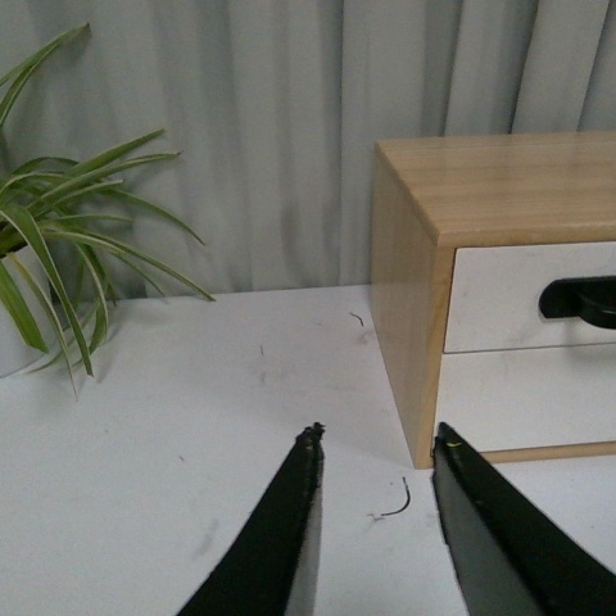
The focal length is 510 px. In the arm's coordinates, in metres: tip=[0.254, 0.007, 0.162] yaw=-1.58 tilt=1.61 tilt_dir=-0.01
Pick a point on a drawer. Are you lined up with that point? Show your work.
Drawer: at (497, 295)
Where the gripper would land if lowered straight down: below the image
Gap right in the image: about 0.111 m
Gap up in the image: about 0.218 m
Image right, in the arm's axes = (cos(yaw), sin(yaw)) = (cos(-1.58), sin(-1.58)) = (-0.009, -1.000)
Image up, in the arm's axes = (-sin(yaw), cos(yaw)) = (1.000, -0.009)
Move = gap right * image right + gap up * image up = 0.111 * (-0.009, -1.000) + 0.218 * (1.000, -0.009) = (0.217, -0.113) m
Goal = tip + move = (0.254, 0.007) + (0.217, -0.113) = (0.471, -0.106) m
Distance to move = sqrt(0.217^2 + (-0.113)^2) = 0.245 m
Lined up (within 0.02 m)? 0.245 >= 0.02, so no
